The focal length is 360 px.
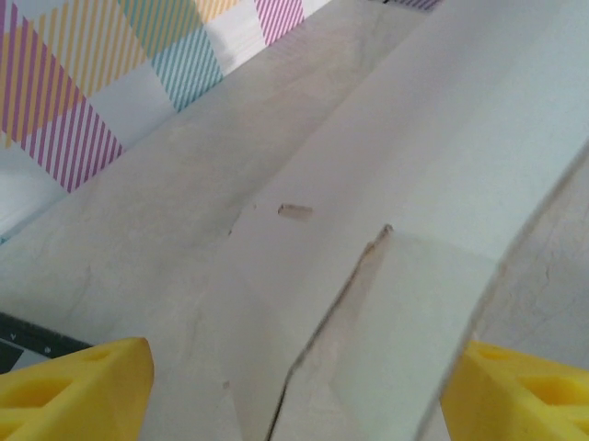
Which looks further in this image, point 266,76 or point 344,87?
point 266,76

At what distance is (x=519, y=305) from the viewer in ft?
0.93

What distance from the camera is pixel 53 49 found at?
366mm

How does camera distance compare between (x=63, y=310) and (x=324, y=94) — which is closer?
(x=63, y=310)

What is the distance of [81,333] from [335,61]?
45.2cm

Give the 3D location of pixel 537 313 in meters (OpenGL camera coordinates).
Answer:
(0.192, -0.071, -0.276)

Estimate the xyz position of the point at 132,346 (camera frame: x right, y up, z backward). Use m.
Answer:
(-0.036, -0.029, -0.084)

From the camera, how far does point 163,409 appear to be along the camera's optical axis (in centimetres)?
28.3

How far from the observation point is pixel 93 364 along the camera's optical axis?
0.07 m

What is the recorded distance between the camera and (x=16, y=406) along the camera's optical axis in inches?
2.68

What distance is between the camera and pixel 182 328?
12.54 inches

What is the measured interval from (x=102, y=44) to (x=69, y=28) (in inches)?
1.35

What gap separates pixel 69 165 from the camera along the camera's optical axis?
436 millimetres

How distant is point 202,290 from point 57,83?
0.28 metres

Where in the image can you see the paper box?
[433, 303]

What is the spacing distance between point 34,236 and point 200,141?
22.1 centimetres

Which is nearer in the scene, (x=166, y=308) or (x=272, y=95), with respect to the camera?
(x=166, y=308)

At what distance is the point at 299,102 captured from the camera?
0.47m
